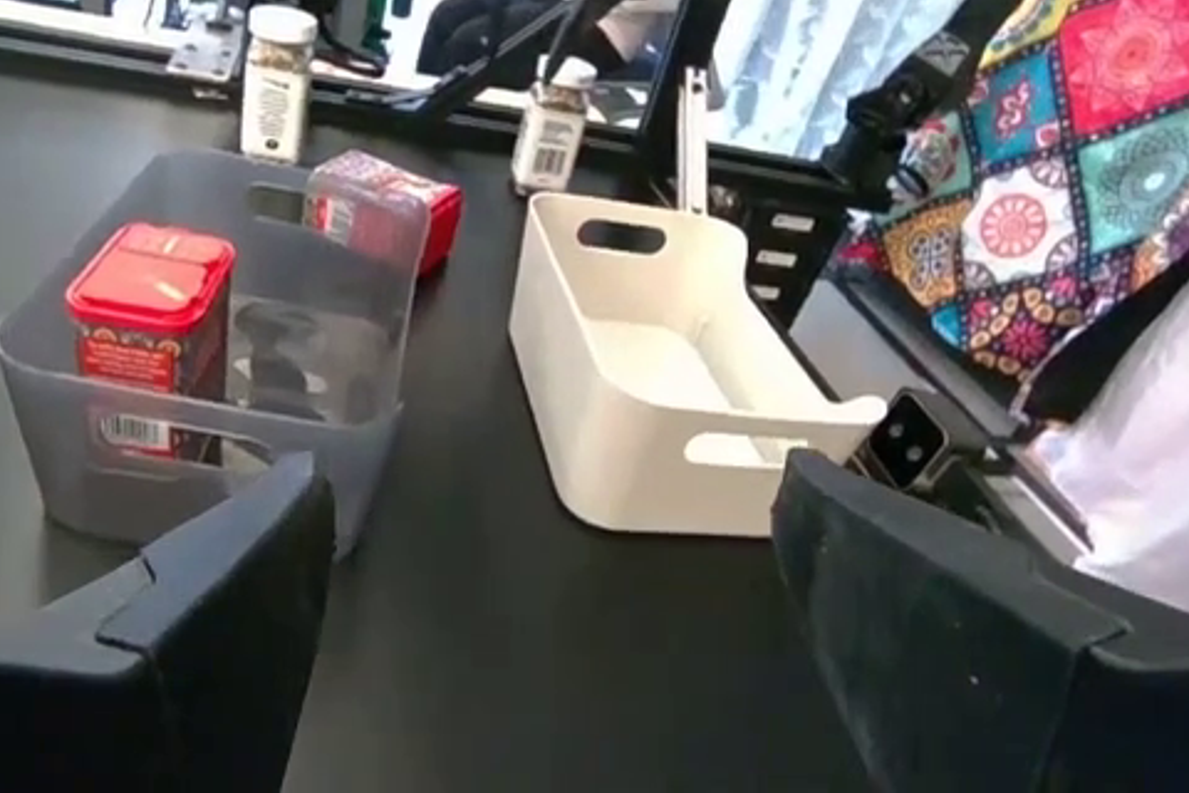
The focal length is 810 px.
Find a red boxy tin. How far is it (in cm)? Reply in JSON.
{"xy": [149, 293], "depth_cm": 28.7}
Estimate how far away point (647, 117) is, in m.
0.77
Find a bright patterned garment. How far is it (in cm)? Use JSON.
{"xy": [1083, 174], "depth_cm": 206.6}
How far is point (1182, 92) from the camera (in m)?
1.87
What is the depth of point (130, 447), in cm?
27.3
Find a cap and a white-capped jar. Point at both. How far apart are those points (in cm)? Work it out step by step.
Cap: at (281, 23), depth: about 54.6 cm
White-capped jar: at (276, 107), depth: about 57.0 cm
Difference across the image: about 5.1 cm
Depth difference = 57.0 - 54.6 = 2.4 cm
Total distance = sqrt(difference across the image^2 + depth difference^2) = sqrt(5.1^2 + 2.4^2) = 5.6 cm
